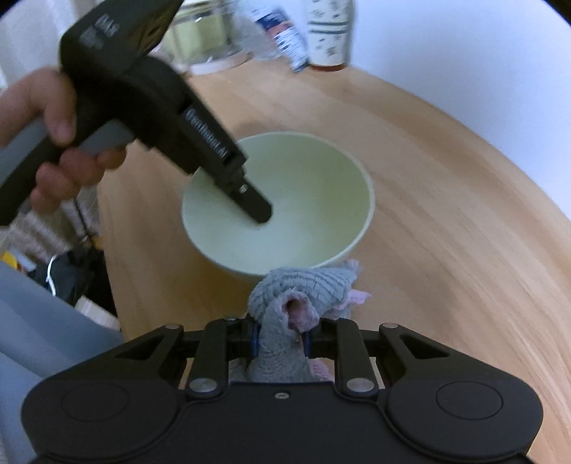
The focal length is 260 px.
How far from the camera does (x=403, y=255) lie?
20.4cm

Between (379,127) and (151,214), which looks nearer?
(151,214)

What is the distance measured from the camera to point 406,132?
29.1 cm

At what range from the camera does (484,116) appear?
0.850 ft

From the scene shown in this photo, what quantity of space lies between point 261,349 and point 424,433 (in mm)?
72

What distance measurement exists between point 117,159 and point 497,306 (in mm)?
307

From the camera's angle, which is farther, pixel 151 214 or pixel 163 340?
pixel 151 214

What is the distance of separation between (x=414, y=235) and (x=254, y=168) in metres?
0.147

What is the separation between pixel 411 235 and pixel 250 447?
0.712ft

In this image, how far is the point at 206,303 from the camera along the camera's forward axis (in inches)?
7.81

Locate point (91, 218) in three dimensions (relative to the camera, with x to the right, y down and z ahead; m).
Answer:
(-0.950, -0.143, 1.103)

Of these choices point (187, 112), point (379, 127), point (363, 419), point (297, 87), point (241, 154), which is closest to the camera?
point (363, 419)

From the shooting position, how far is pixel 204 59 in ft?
1.500

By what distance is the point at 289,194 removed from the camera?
0.673 feet

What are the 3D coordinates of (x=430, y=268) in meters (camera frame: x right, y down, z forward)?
(0.126, 0.018, 0.194)

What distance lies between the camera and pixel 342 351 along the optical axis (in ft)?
0.234

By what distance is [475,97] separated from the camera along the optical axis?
254 millimetres

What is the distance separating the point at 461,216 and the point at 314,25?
1.300 ft

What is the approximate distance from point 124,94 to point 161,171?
0.207 metres

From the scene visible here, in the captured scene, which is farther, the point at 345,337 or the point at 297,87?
the point at 297,87

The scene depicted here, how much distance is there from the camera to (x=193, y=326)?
0.189 meters

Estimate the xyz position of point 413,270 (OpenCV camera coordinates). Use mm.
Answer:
(109, 19, 195)

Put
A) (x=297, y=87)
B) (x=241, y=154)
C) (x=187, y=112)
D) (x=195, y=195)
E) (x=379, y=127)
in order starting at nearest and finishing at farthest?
1. (x=187, y=112)
2. (x=241, y=154)
3. (x=195, y=195)
4. (x=379, y=127)
5. (x=297, y=87)
